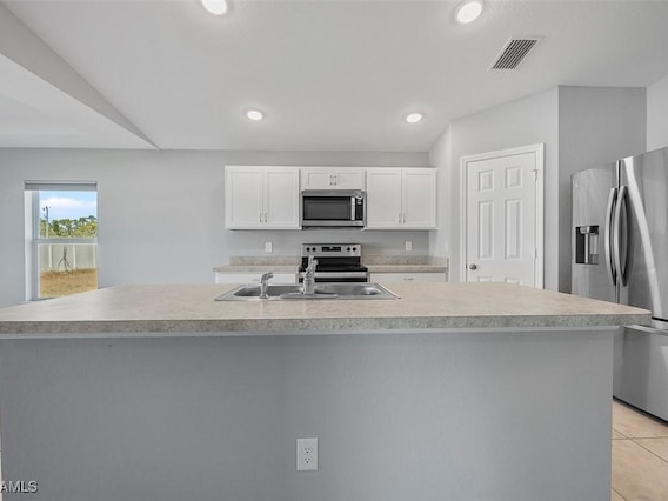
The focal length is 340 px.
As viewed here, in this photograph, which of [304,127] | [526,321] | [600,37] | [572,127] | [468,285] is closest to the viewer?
[526,321]

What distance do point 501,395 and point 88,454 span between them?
61.9 inches

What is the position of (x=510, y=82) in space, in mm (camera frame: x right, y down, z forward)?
(1498, -1418, 2881)

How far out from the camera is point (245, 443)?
1289mm

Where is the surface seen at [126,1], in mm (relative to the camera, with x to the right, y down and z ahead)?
(-1266, -1516, 2066)

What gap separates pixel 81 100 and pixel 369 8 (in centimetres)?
235

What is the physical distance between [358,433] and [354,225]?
274 centimetres

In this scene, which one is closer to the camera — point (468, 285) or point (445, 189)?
point (468, 285)

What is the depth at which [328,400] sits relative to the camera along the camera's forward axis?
1.30m

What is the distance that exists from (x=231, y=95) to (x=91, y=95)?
1144 millimetres

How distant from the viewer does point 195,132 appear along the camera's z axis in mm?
3739

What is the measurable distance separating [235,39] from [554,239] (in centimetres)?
300

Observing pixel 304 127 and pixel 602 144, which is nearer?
pixel 602 144

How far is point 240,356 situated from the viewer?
4.23 ft

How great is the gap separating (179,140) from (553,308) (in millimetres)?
4042

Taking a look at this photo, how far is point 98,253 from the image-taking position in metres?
4.26

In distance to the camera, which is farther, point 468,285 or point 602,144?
point 602,144

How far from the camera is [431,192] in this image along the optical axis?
158 inches

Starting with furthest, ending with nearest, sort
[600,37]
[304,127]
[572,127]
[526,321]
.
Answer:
1. [304,127]
2. [572,127]
3. [600,37]
4. [526,321]

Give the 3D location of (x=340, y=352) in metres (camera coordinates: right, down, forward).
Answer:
(0.02, 0.39, 1.31)

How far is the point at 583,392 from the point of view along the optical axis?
4.42ft

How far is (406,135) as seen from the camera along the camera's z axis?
12.8 ft

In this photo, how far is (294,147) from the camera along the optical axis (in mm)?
4241
